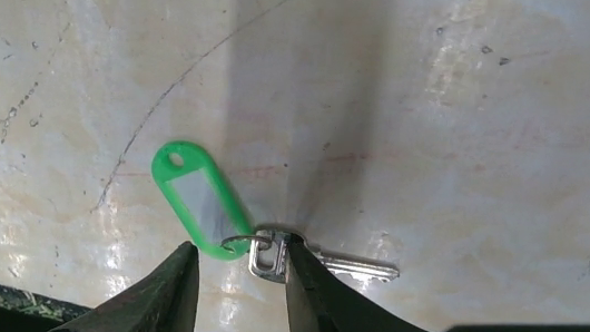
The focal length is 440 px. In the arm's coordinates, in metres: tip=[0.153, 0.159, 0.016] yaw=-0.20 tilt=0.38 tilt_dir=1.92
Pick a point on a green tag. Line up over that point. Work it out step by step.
Green tag: at (196, 191)
Where the gripper would land: (249, 234)
Error right in the image ~ -0.018 m
Error up in the image ~ 0.016 m
Image right, in the arm's axes = (cos(yaw), sin(yaw)) = (cos(-0.20), sin(-0.20)) = (0.980, -0.199)
Image up, in the arm's axes = (-sin(yaw), cos(yaw)) = (0.199, 0.980)
Move = error right * image right + error up * image up = -0.018 * (0.980, -0.199) + 0.016 * (0.199, 0.980) = (-0.014, 0.019) m
Goal = tip + move = (0.153, 0.159) + (-0.014, 0.019) = (0.139, 0.178) m
Length of the move = sqrt((-0.014)**2 + 0.019**2) = 0.024 m
Lined up before the move (within 0.02 m)? 0.024 >= 0.02, so no
